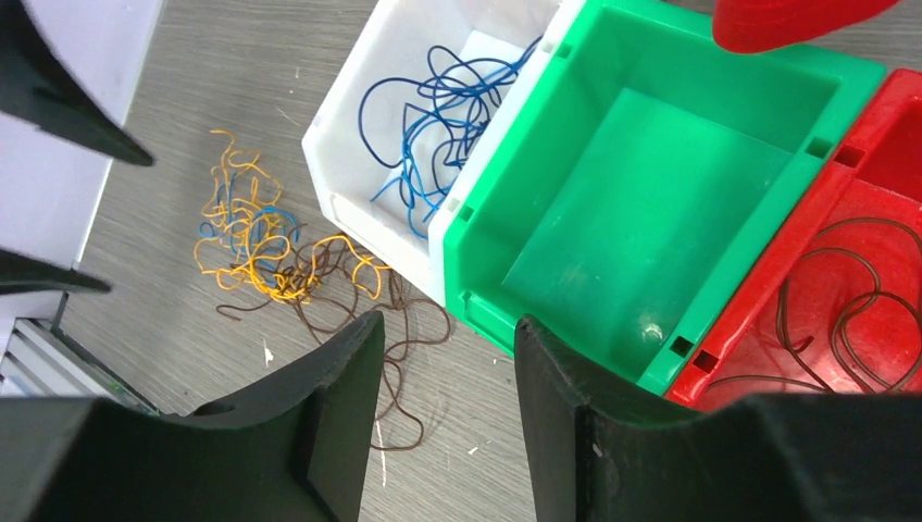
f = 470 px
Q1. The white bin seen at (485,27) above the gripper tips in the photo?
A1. Yes.

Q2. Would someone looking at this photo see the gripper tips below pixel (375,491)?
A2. No.

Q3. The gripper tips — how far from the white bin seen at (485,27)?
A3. 24 cm.

